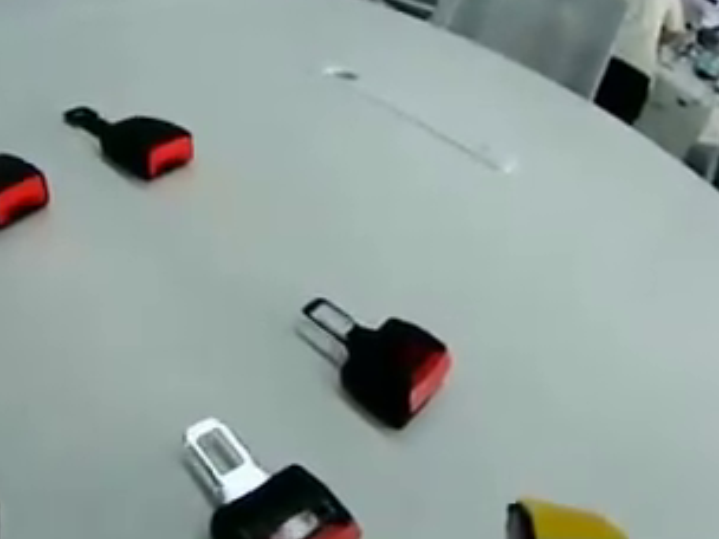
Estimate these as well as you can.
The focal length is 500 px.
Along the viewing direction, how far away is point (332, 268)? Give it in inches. 13.4 in
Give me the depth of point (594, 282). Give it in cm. 43.1 cm
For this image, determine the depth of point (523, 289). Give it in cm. 38.7 cm
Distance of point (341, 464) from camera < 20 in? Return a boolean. true
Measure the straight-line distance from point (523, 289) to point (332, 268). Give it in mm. 159 mm
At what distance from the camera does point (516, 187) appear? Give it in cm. 51.8 cm
